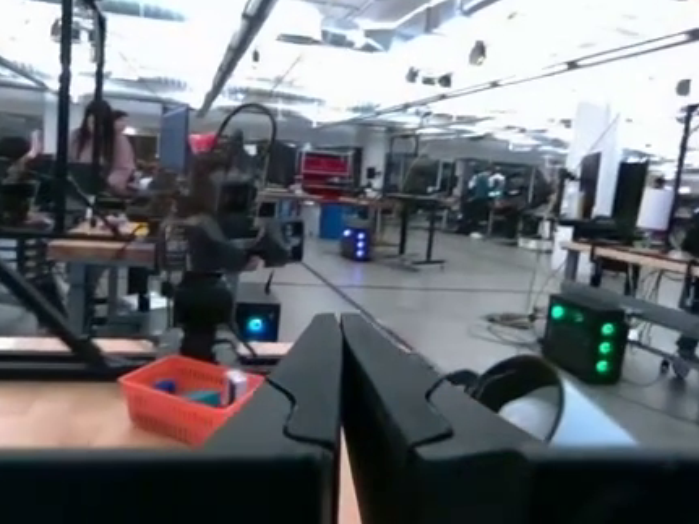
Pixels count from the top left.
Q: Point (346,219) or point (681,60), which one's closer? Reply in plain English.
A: Point (681,60) is nearer.
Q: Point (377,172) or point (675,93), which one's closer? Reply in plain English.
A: Point (675,93) is nearer.
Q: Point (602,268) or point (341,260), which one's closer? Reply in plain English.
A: Point (602,268) is nearer.
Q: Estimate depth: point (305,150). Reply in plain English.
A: The depth is 595 centimetres.
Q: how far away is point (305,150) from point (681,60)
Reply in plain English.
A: Close to 359 centimetres.
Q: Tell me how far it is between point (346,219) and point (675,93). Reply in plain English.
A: They're about 355 centimetres apart.
